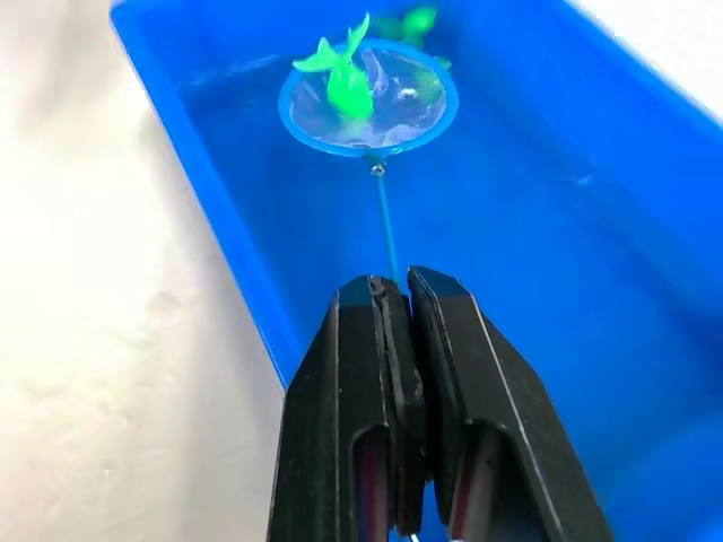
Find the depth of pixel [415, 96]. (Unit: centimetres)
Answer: 19.5
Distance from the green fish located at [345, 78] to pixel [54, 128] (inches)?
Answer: 8.9
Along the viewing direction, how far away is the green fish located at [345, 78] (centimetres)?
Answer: 19.0
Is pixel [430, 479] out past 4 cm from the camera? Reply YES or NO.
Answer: YES.
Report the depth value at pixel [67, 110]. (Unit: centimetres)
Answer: 30.3
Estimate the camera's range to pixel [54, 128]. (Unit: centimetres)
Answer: 29.6
